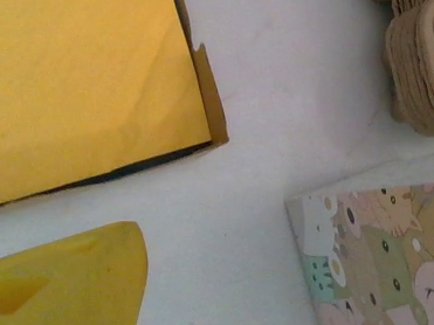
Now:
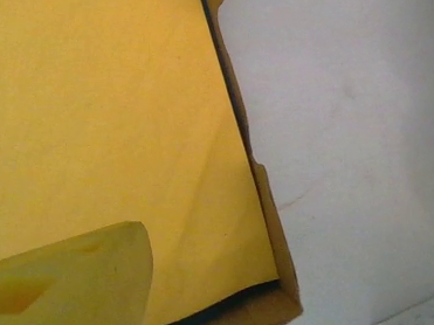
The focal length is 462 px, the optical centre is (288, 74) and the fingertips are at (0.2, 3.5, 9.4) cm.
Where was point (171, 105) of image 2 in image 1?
[130, 12]
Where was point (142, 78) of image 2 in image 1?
out of view
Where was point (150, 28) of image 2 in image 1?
out of view
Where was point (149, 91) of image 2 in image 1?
out of view
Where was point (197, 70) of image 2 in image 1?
out of view
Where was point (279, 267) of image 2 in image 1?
[211, 127]
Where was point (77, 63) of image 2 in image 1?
out of view
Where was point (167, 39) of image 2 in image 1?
out of view
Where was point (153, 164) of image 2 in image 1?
[115, 50]
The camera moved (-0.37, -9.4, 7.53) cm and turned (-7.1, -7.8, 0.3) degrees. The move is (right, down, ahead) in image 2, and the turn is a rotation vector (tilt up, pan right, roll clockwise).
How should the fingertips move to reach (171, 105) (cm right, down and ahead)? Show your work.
In image 1: (130, 12)
Lens distortion: small
Corrected for the turn = (130, 12) rotated by (7.1, 7.8, -0.3) degrees = (194, -44)
Disparity in y = -44 - 105 = -149 px
Pixels from centre = -44 - 74 = -118 px
Depth = (focal length * move down - pixels from centre * move ahead) / disparity = (462 * (-9.4) - (-118) * 7.53) / (-149) = (-4342.8 - (-888.54)) / (-149) = -3454.26 / (-149) = 23.2 cm
Right of the camera = (x - centre x) * depth / focal length = (171 - 288) * 23.2 / 462 = -5.9 cm
Down from the camera = (y - centre y) * depth / focal length = (105 - 74) * 23.2 / 462 = 1.6 cm
From the fingertips = (right, down, depth) - fingertips = (-5.9, 1.6, 23.2) - (0.2, 3.5, 9.4) = (-6.1, -1.9, 13.8) cm
Between the fingers? no
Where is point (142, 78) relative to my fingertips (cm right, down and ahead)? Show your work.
In image 1: out of view, so can't triangulate
Estimated depth: about 22.6 cm
Right of the camera = (x - centre x) * depth / focal length = (142 - 288) * 22.6 / 462 = -7.1 cm
Down from the camera = (y - centre y) * depth / focal length = (78 - 74) * 22.6 / 462 = 0.2 cm
From the fingertips = (right, down, depth) - fingertips = (-7.1, 0.2, 22.6) - (0.2, 3.5, 9.4) = (-7.3, -3.3, 13.2) cm
Between the fingers? no
